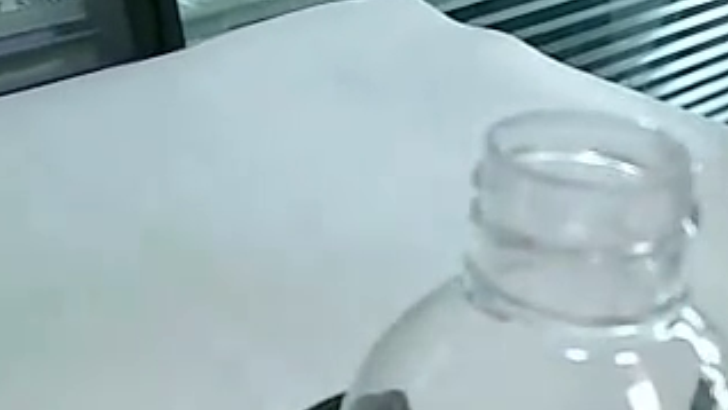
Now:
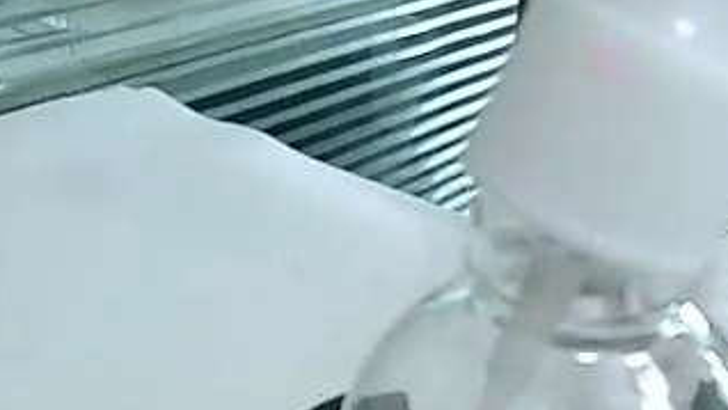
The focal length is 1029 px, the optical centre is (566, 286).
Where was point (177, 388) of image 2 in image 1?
[433, 259]
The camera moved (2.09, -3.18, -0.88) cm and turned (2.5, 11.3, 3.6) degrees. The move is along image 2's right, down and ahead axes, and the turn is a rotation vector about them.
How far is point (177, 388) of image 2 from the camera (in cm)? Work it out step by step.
Match in image 1: (433, 259)
Lens distortion: small
With the camera's turn undone = (433, 259) rotated by (-2.5, -11.3, -3.6) degrees = (218, 319)
Parallax in y = 319 − 388 = -69 px
Pixels from centre = 319 − 286 = 33 px
Depth = (focal length × move down − pixels from centre × move ahead) / parallax = (1029 × (-3.18) − 33 × (-0.88)) / (-69) = (-3272.22 − (-29.04)) / (-69) = -3243.18 / (-69) = 47.0 cm
